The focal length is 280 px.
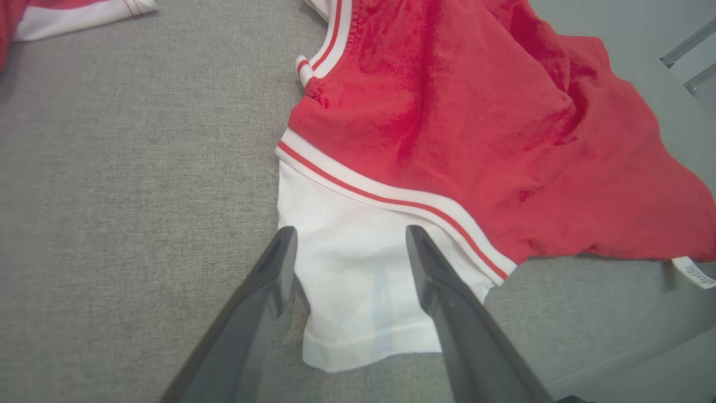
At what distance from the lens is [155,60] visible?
0.164 m

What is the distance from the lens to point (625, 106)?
235 millimetres

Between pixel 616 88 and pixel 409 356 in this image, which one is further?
pixel 616 88

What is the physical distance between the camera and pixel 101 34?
163 millimetres

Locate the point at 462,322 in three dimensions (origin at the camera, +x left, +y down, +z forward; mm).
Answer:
(-25, 30, 64)

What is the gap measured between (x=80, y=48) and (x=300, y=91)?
13.3 centimetres

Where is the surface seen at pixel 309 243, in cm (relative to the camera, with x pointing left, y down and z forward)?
(2.2, 2.3, 13.0)

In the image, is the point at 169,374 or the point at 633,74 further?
the point at 633,74

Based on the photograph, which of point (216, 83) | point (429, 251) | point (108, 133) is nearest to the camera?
point (429, 251)

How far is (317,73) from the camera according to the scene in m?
0.184

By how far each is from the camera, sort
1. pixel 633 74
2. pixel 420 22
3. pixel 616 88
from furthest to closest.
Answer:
pixel 633 74 → pixel 616 88 → pixel 420 22

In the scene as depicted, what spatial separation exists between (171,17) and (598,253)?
0.342 m

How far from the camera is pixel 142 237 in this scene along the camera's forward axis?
0.126 m

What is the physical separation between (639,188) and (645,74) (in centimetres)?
36.2

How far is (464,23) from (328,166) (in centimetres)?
13.5

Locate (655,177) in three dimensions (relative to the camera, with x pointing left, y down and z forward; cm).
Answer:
(-25.3, -1.5, 21.8)

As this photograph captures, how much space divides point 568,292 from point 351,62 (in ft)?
0.718

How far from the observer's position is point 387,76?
0.193 m

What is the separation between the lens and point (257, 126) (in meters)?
0.162

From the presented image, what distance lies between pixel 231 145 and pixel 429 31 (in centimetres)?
15.2

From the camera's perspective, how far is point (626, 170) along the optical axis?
213 millimetres

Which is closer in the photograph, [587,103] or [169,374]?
[169,374]

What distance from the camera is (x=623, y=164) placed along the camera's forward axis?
21.3 cm
